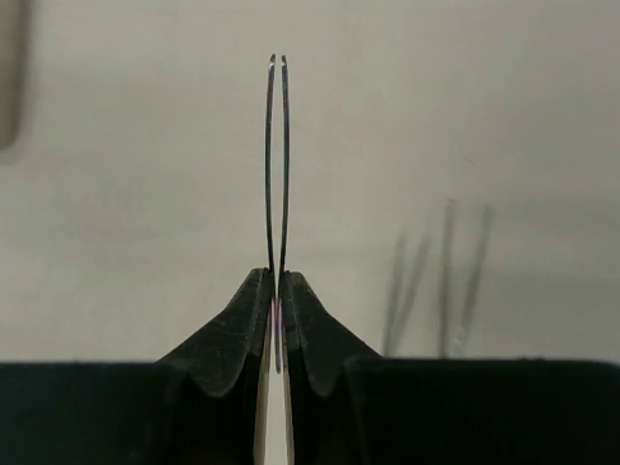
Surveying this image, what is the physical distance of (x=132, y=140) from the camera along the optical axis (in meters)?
0.351

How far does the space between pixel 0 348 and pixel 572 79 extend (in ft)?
1.468

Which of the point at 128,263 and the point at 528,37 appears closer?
the point at 528,37

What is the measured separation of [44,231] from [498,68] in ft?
1.109

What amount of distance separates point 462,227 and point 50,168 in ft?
0.985

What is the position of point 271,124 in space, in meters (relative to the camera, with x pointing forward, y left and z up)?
(0.323, 0.025, 0.070)

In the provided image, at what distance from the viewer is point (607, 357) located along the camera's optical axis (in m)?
0.283

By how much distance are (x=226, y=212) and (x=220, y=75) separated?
3.62 inches

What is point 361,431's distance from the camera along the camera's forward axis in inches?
1.37

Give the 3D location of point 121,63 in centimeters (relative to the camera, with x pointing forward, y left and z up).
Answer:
(34.9, 13.6, 12.3)

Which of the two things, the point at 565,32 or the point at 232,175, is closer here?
the point at 565,32

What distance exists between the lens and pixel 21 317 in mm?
386

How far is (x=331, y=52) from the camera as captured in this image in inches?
12.21

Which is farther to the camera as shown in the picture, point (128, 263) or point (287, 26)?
point (128, 263)

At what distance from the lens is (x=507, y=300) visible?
0.963 feet

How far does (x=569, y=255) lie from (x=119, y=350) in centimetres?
30.3

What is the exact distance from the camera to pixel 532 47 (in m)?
0.281

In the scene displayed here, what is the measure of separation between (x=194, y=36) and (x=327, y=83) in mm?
101

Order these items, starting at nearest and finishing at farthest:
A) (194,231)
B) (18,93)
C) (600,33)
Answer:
(600,33) < (194,231) < (18,93)

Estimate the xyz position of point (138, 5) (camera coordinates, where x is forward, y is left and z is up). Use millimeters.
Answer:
(343, 122, 162)

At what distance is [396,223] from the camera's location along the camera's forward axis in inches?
12.06

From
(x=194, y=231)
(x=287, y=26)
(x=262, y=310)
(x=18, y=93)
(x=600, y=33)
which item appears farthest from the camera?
(x=18, y=93)

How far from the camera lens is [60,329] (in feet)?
1.236
